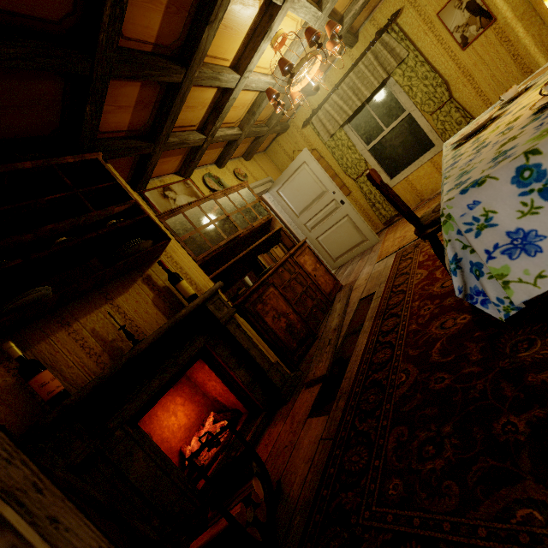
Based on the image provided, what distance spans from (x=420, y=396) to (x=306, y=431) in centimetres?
85

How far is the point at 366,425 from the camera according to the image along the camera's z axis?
1.56 metres

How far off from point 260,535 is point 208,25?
3371 millimetres

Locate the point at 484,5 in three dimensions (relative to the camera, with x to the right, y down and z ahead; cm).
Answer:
(278, -355, 363)

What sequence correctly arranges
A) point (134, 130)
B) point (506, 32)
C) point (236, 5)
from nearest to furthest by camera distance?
point (236, 5) → point (134, 130) → point (506, 32)

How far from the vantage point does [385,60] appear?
13.9ft

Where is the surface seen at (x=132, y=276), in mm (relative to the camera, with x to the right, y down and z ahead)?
(-1204, 25, 2328)

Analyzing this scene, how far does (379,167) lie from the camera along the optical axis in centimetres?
510

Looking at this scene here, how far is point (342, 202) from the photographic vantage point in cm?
484

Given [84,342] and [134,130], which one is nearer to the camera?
[84,342]

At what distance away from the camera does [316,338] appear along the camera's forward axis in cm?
324

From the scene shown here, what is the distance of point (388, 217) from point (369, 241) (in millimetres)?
803

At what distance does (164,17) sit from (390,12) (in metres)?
3.85

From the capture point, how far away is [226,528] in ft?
3.99

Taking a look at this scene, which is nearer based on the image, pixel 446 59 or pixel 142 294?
pixel 142 294

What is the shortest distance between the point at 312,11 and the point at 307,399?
394cm

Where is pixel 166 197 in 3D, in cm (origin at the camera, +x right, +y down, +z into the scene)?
(-145, -103, 370)

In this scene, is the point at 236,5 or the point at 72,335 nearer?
the point at 72,335

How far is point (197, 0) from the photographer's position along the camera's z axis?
2.07 m

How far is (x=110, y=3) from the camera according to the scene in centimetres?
158

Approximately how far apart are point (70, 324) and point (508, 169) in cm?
245

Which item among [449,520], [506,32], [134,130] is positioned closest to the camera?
[449,520]

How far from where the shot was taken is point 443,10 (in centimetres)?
382
